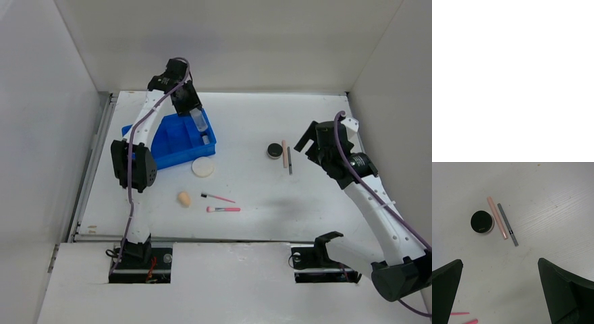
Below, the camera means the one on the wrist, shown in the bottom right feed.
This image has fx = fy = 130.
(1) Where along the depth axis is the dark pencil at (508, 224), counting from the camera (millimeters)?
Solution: 367 mm
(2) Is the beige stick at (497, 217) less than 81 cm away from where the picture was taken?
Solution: Yes
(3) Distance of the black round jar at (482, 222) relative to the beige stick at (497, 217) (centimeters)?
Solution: 4.4 cm
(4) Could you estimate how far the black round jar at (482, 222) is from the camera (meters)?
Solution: 0.357 m
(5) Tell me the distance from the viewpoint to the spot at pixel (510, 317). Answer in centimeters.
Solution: 36.4 cm
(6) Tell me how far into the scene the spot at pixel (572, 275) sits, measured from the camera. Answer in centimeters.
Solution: 9.5 cm
